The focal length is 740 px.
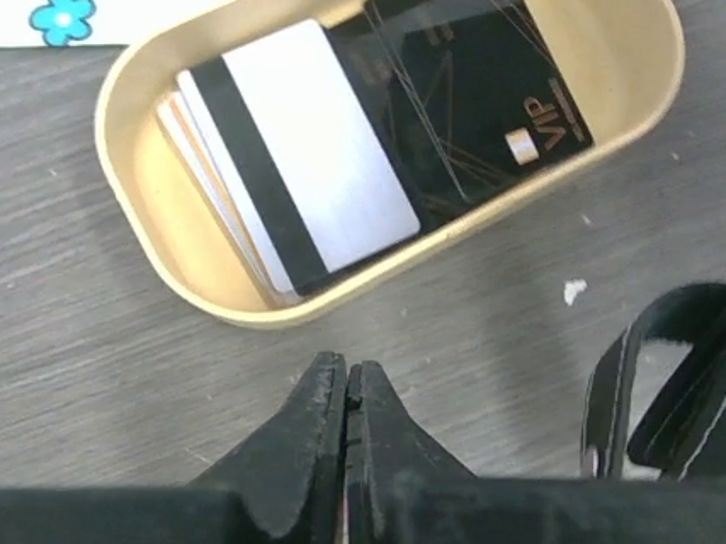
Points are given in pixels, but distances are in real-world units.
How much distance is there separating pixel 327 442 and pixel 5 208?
0.21m

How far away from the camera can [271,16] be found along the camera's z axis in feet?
0.84

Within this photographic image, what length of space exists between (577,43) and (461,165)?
70mm

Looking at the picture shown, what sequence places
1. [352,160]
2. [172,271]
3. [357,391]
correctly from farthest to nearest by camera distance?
[352,160]
[172,271]
[357,391]

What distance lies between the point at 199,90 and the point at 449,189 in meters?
0.09

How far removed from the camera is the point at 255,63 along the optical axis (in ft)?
0.84

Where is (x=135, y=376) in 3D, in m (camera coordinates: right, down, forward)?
(-0.079, 0.036, 0.251)

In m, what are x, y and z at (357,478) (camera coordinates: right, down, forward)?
(-0.001, 0.024, 0.086)

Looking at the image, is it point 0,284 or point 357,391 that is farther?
point 0,284

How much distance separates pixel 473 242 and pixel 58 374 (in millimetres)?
153

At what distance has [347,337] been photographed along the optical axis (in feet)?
0.85

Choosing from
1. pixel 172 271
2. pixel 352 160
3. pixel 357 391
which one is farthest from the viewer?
pixel 352 160

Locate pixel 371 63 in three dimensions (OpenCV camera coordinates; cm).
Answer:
(0.3, -7.5, 26.7)

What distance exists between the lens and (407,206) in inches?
9.91

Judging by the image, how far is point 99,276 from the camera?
10.10 inches

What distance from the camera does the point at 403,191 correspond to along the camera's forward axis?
0.25 metres

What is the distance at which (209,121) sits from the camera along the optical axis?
0.827 feet

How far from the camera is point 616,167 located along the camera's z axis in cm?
27.9

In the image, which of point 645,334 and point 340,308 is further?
point 340,308

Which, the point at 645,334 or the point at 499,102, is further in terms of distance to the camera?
the point at 499,102

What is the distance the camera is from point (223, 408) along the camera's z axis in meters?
0.25

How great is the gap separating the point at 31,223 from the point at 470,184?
155 mm
